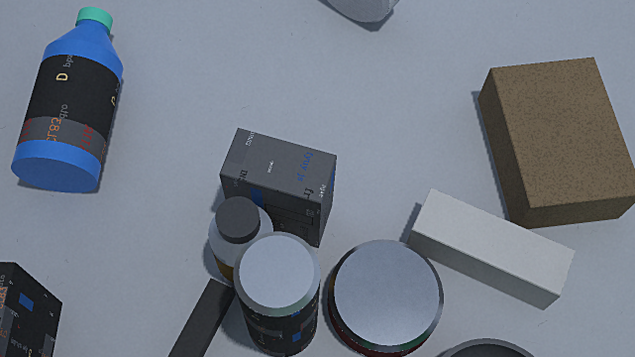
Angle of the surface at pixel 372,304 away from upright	90 degrees
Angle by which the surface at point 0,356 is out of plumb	0 degrees
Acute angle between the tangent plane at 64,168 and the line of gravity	0 degrees
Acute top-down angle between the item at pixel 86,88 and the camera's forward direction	2 degrees
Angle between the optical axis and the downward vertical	25 degrees
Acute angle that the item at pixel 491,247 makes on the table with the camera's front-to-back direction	66 degrees
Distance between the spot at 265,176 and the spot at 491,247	7 inches
